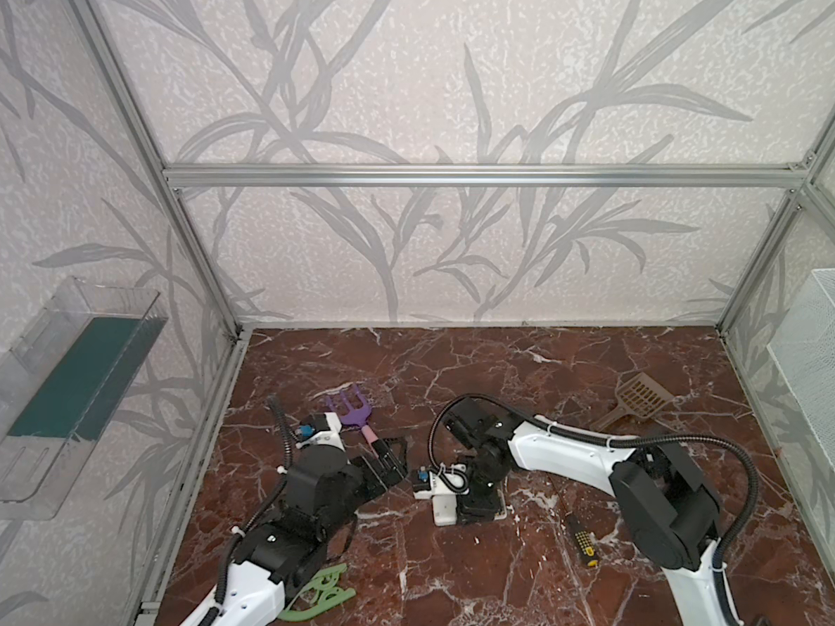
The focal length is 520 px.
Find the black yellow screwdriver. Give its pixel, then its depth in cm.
(583, 540), 88.8 cm
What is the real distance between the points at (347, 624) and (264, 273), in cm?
76.3
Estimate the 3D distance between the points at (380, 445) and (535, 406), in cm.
47.0
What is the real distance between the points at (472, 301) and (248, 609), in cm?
86.8
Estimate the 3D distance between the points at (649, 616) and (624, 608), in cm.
4.3
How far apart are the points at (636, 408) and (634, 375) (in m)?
0.085
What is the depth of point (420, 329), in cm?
125.7
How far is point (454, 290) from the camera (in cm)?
121.6
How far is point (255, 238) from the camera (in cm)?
109.9
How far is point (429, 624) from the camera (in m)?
0.826
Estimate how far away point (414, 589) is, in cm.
85.7
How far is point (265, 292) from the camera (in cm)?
121.4
